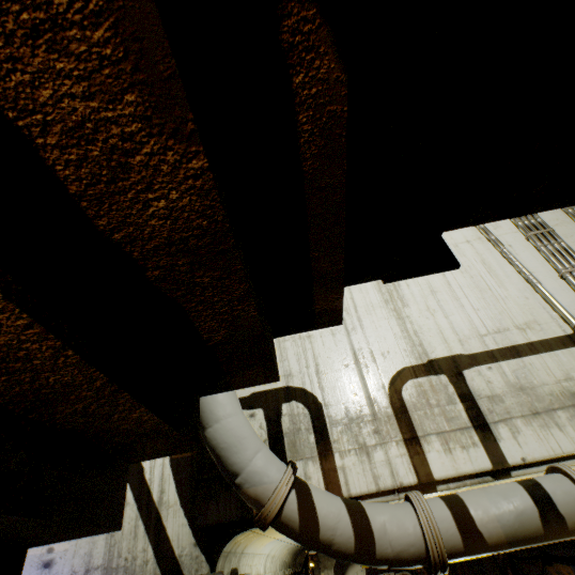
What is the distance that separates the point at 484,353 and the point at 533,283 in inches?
56.6

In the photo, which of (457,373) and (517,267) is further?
(517,267)

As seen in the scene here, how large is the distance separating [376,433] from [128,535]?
2932 millimetres

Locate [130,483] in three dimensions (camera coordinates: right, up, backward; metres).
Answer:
(-1.75, -2.19, -3.84)

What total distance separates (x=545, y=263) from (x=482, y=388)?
255cm

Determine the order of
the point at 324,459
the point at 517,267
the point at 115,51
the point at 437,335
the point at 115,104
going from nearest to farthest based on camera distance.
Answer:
the point at 115,51, the point at 115,104, the point at 324,459, the point at 437,335, the point at 517,267

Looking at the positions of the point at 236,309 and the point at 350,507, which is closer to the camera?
the point at 236,309

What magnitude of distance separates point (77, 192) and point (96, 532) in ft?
4.34

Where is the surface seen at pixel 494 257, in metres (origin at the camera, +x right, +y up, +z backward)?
(3.40, 0.51, -5.71)

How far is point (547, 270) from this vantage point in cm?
543

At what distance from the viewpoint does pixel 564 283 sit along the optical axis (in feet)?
17.2

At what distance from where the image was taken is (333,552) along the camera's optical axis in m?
3.19

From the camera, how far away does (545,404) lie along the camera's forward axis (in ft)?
14.0

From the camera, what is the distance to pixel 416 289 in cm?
550

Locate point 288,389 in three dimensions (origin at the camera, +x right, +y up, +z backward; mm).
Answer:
(4, -1396, -4735)

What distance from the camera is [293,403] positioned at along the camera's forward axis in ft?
15.1

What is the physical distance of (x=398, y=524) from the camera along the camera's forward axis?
324 centimetres

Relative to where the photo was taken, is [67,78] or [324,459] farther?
[324,459]

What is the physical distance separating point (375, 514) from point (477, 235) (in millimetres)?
4785

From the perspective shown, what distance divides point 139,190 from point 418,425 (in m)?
4.45

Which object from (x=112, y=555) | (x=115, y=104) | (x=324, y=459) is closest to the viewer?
(x=115, y=104)

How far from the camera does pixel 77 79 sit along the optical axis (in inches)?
22.7

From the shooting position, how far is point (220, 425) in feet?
11.5
